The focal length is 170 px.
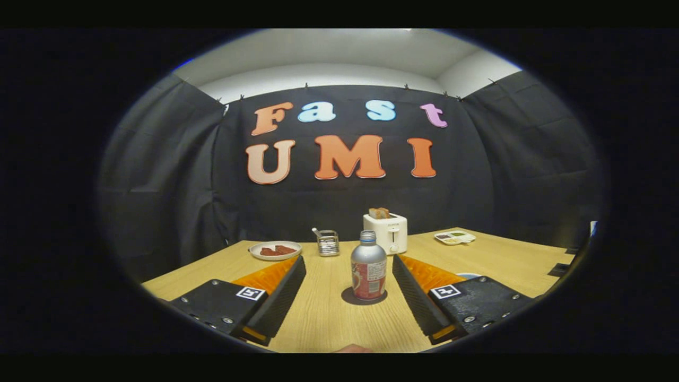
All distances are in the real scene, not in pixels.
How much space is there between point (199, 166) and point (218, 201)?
11.39 inches

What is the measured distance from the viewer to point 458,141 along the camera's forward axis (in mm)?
863

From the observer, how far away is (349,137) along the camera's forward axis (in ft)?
2.911

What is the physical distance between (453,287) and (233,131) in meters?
1.275

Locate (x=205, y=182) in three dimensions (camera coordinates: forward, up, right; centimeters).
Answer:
(83.9, 11.0, -87.1)

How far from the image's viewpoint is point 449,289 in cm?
6.4

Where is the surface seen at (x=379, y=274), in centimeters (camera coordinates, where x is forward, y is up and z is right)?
(29.5, -16.5, 6.7)

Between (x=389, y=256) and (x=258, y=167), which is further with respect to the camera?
(x=258, y=167)

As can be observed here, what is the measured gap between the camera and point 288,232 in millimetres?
902

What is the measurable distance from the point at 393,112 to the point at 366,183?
53.2 cm

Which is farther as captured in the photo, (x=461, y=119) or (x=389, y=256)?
(x=461, y=119)

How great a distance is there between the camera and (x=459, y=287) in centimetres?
6.3

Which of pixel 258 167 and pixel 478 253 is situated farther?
pixel 258 167

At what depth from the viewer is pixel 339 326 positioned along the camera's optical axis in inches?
8.49

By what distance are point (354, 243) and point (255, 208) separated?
596 mm

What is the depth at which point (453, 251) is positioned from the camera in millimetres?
499

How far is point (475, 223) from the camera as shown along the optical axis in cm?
84.2
